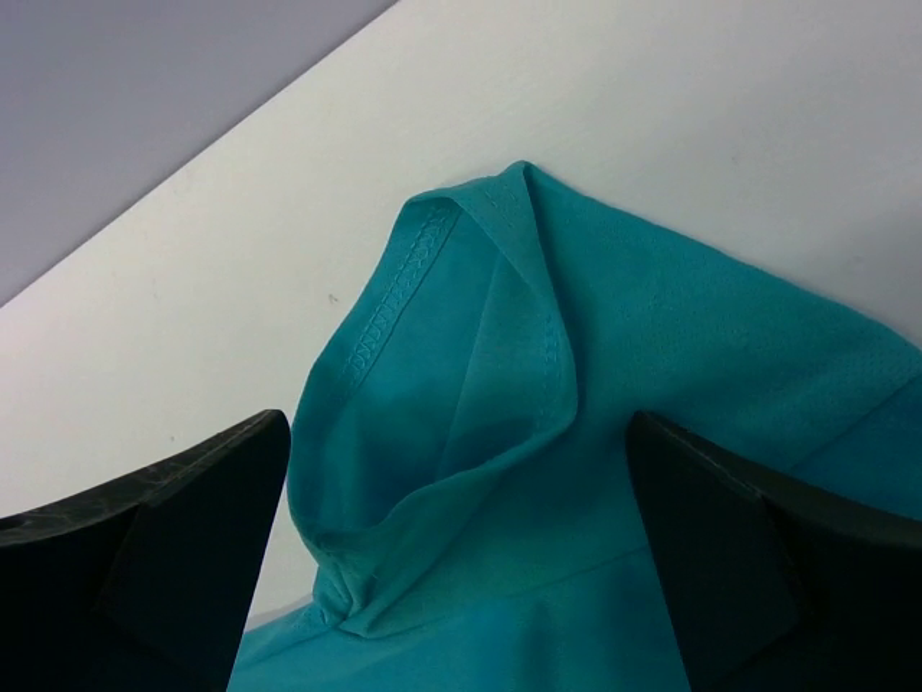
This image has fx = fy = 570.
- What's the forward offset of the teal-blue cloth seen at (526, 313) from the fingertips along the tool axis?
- 27 mm
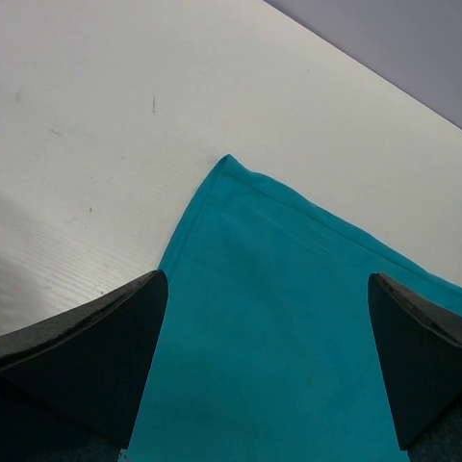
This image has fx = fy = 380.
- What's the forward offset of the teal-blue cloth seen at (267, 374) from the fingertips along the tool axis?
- 31 mm
